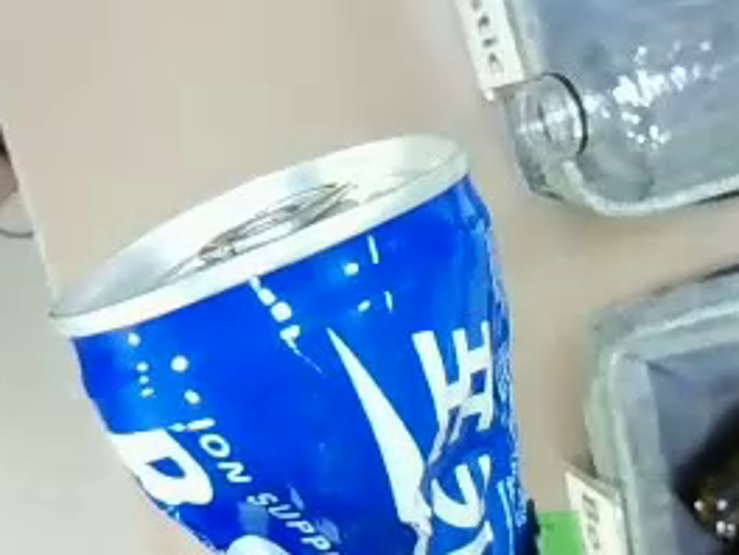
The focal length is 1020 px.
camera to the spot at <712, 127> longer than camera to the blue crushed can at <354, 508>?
yes
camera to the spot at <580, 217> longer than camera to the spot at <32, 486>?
no
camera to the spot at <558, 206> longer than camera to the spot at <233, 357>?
yes
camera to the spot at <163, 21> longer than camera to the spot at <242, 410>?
yes
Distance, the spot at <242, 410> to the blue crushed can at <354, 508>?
Straight line: 1.6 centimeters.
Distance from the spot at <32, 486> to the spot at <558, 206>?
Estimated: 129.8 centimeters.
